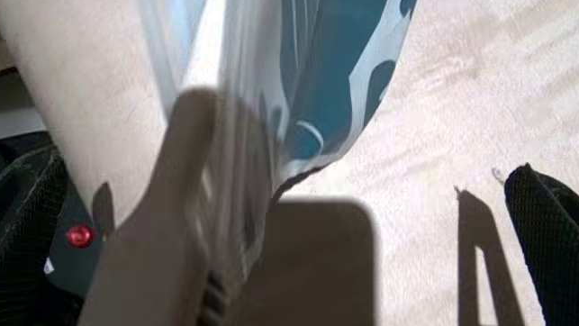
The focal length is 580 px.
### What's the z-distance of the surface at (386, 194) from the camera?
16.3 cm

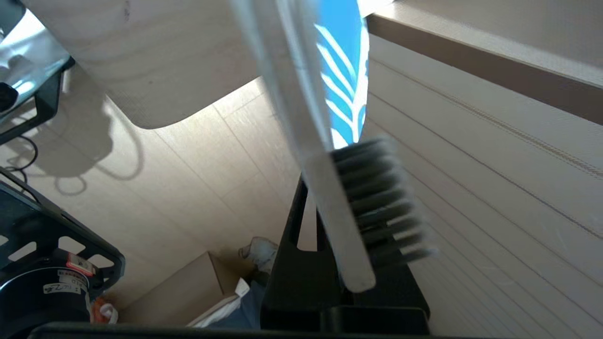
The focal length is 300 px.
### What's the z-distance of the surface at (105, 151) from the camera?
92.0 cm

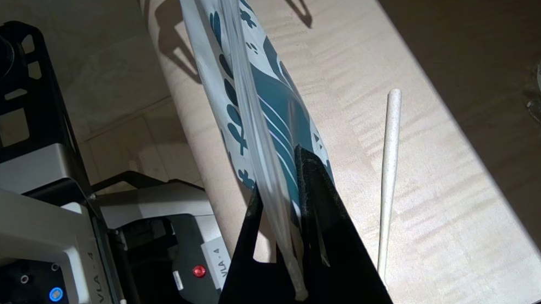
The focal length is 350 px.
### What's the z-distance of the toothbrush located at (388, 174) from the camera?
27.9 cm

